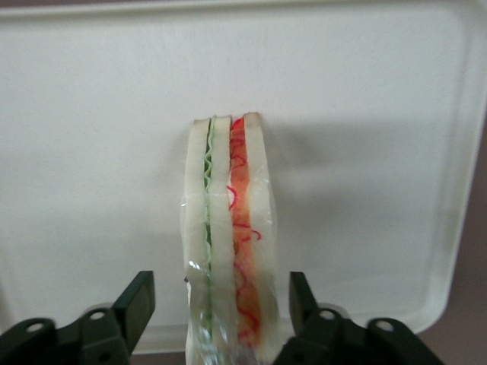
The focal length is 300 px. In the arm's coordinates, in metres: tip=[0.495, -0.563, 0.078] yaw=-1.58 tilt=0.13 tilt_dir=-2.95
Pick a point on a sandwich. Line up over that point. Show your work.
Sandwich: pixel (228, 244)
Spot straight below the gripper: (223, 280)
Gap right in the image ≈ 0.004 m
Gap up in the image ≈ 0.027 m
Image right, in the arm's axes = (cos(yaw), sin(yaw)) = (cos(-1.58), sin(-1.58)) = (-0.009, -1.000)
Image up, in the arm's axes = (-sin(yaw), cos(yaw)) = (1.000, -0.009)
Move = gap right · image right + gap up · image up = 0.004 · (-0.009, -1.000) + 0.027 · (1.000, -0.009) = (0.027, -0.004) m
New position = tip + move = (0.495, -0.563) + (0.027, -0.004) = (0.522, -0.567) m
Distance to move = √(0.027² + (-0.004)²) = 0.027 m
Lined up before moving (within 0.02 m)? 0.027 ≥ 0.02, so no
